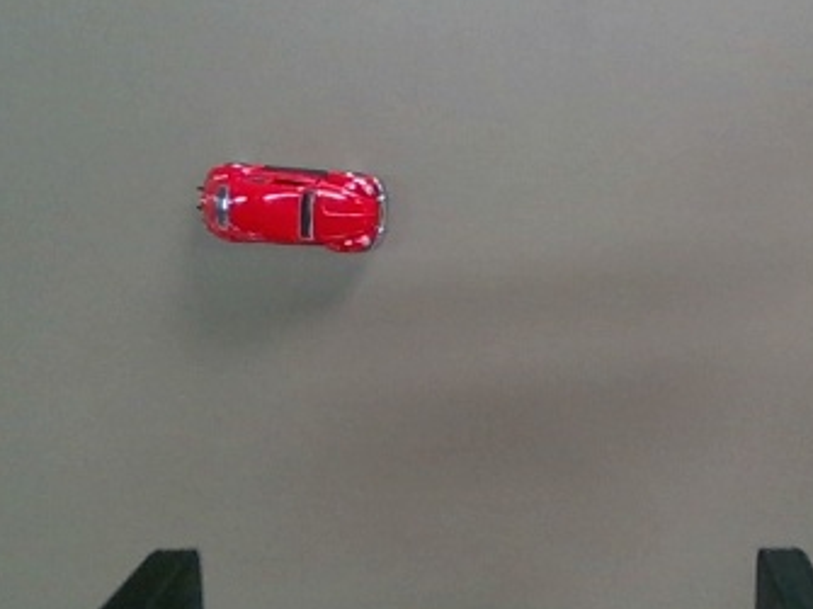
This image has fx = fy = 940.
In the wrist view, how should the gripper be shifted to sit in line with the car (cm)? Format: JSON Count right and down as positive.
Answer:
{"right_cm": -15.6, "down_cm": -3.6}
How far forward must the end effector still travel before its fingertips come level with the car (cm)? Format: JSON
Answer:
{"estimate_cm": 37.5}
